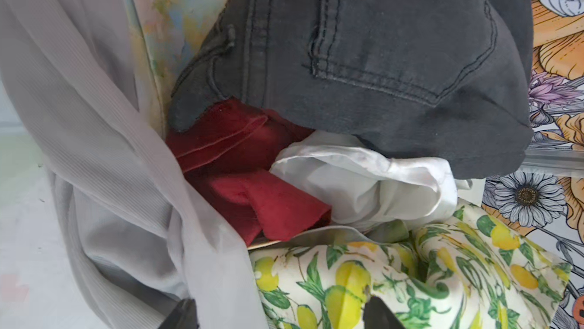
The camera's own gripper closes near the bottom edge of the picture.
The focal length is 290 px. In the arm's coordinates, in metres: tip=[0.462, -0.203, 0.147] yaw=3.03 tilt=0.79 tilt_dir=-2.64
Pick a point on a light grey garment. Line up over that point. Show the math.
Light grey garment: at (155, 249)
Spot straight below the gripper: (197, 258)
Gap right in the picture: about -0.010 m
Gap up in the picture: about -0.001 m
Picture right, in the arm's axes = (cos(yaw), sin(yaw)) = (cos(3.03), sin(3.03)) = (-0.994, 0.111)
Picture up, in the arm's axes = (-sin(yaw), cos(yaw)) = (-0.111, -0.994)
Move = gap right * picture right + gap up * picture up = -0.010 * (-0.994, 0.111) + (-0.001) * (-0.111, -0.994) = (0.010, 0.000) m
Goal = tip + move = (0.462, -0.203) + (0.010, 0.000) = (0.472, -0.203) m
Length of the move = sqrt(0.010^2 + 0.000^2) = 0.010 m
Lined up before moving (within 0.02 m)? 0.010 < 0.02, so yes
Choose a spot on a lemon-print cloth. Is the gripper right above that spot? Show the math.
Lemon-print cloth: at (472, 287)
Spot straight below the gripper: (197, 258)
Gap right in the picture: about 0.125 m
Gap up in the picture: about -0.023 m
Picture right, in the arm's axes = (cos(yaw), sin(yaw)) = (cos(3.03), sin(3.03)) = (-0.994, 0.111)
Picture up, in the arm's axes = (-sin(yaw), cos(yaw)) = (-0.111, -0.994)
Move = gap right * picture right + gap up * picture up = 0.125 * (-0.994, 0.111) + (-0.023) * (-0.111, -0.994) = (-0.122, 0.037) m
Goal = tip + move = (0.462, -0.203) + (-0.122, 0.037) = (0.340, -0.166) m
Length of the move = sqrt((-0.122)^2 + 0.037^2) = 0.127 m
Lined up (within 0.02 m)? 0.127 >= 0.02, so no
